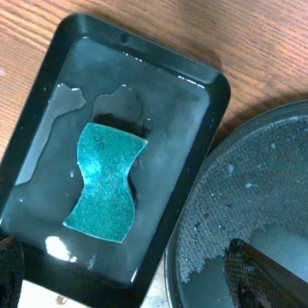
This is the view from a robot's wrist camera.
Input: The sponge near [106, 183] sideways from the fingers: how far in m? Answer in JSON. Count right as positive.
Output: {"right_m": -0.019}
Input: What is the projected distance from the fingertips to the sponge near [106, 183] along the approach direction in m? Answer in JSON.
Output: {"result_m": 0.178}
